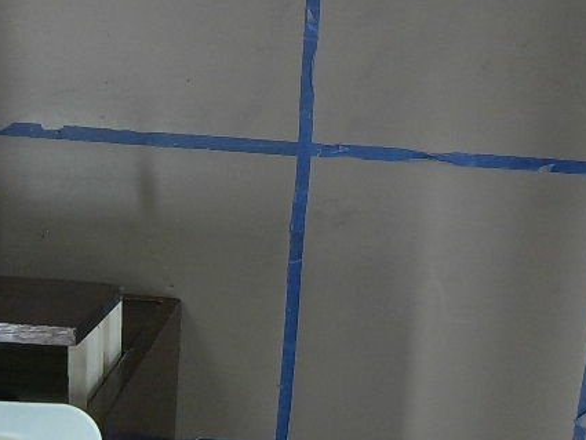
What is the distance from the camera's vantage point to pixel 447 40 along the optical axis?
1.496ft

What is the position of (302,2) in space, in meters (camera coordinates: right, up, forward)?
(0.007, 0.151, 0.451)

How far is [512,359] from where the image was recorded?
1.631ft

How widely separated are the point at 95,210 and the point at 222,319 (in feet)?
0.409

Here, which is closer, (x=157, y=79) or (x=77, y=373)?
(x=77, y=373)

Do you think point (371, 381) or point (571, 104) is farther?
point (371, 381)

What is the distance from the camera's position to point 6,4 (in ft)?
1.477

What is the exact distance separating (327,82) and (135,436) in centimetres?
26.8

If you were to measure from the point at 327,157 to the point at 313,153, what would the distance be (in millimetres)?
11

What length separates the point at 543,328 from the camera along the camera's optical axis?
0.493 metres

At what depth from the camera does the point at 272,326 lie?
1.611 ft

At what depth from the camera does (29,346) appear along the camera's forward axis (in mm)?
317

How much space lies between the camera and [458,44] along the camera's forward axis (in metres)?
0.457

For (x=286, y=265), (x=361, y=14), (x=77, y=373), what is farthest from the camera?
(x=286, y=265)

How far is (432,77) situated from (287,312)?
0.203 m

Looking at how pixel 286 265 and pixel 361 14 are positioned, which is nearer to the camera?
pixel 361 14

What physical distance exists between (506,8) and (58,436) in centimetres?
39.1

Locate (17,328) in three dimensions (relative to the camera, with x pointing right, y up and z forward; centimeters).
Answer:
(-13.6, -5.4, 31.5)

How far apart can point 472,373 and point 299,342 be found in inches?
5.42

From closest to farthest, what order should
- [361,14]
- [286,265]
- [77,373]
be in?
[77,373] < [361,14] < [286,265]

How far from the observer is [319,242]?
0.480m

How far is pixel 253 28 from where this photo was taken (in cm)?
45.4

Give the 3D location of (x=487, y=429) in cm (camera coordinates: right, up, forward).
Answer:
(15.6, -16.8, 50.7)
